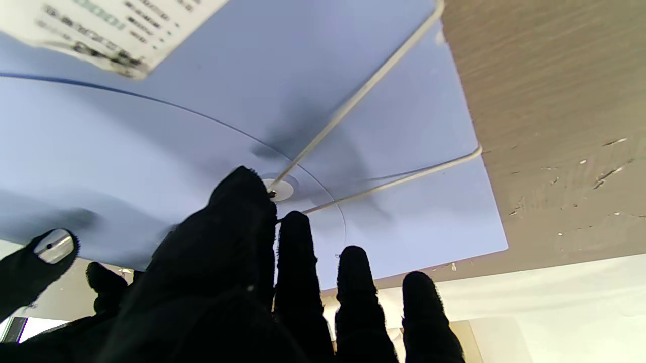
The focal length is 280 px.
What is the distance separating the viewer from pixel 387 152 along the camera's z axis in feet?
0.407

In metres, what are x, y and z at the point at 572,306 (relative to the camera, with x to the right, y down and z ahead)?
(0.308, 0.143, 0.322)

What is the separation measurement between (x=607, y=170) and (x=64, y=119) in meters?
0.281

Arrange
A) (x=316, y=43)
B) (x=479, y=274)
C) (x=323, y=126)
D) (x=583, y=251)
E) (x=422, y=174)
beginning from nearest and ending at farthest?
(x=316, y=43), (x=323, y=126), (x=422, y=174), (x=583, y=251), (x=479, y=274)

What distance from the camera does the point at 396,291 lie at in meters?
0.433

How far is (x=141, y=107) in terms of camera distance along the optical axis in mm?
100

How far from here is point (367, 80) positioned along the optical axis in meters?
0.097

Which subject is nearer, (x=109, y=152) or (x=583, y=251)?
(x=109, y=152)

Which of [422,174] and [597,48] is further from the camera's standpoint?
[422,174]

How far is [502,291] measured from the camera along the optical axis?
364 mm

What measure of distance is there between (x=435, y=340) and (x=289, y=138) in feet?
0.326

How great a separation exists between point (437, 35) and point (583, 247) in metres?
0.334

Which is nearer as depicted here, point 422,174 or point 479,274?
point 422,174

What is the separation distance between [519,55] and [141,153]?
0.155m

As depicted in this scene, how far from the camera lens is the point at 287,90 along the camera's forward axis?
0.097 metres

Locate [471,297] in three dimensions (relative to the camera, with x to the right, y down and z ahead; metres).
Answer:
(0.219, 0.153, 0.379)

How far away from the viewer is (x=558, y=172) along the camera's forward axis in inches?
6.49

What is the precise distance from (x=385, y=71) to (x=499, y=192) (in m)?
0.140

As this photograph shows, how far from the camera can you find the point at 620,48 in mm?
97

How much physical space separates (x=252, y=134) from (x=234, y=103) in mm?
16

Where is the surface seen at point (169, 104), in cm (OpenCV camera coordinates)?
(-5.2, -3.0, 9.9)

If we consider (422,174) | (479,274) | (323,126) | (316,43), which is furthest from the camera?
(479,274)

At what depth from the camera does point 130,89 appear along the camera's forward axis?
0.309ft
